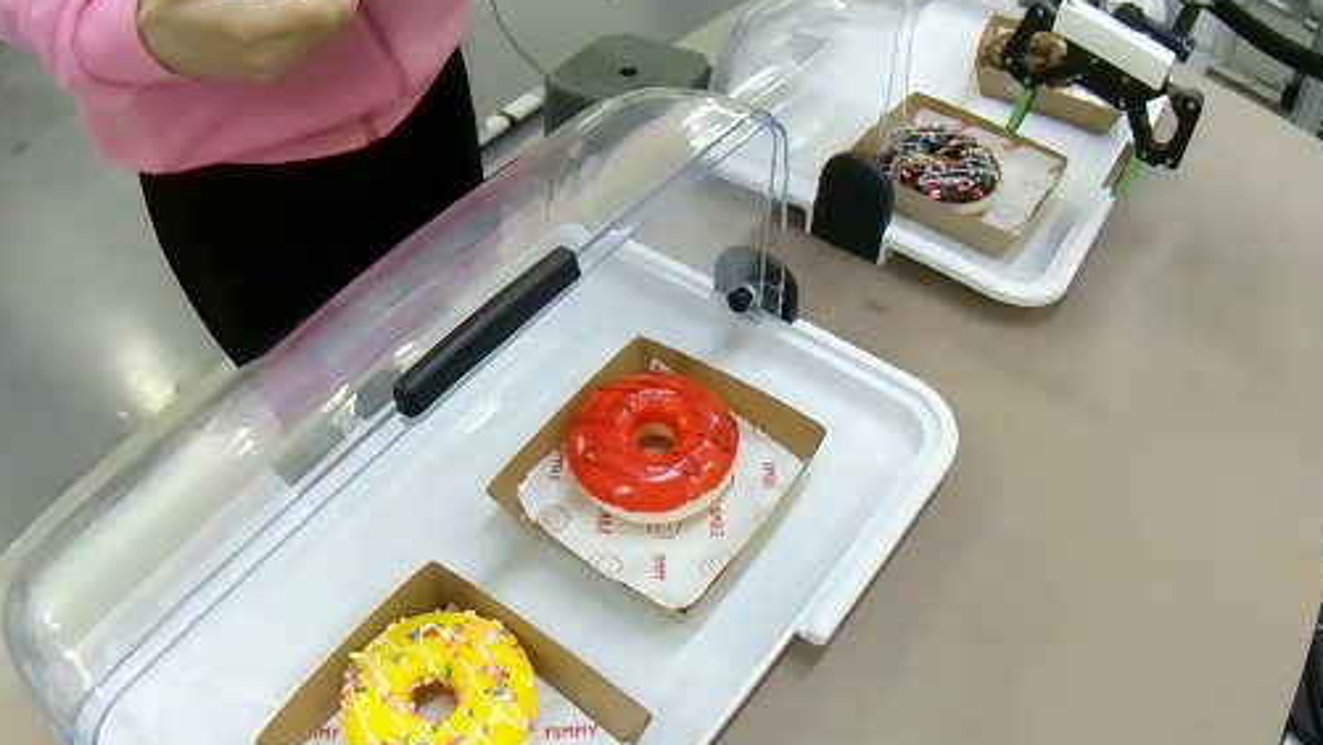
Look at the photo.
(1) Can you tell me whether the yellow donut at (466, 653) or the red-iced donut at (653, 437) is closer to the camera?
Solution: The yellow donut, it seems.
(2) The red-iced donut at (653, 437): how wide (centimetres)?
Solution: Looks like 8.7 cm.
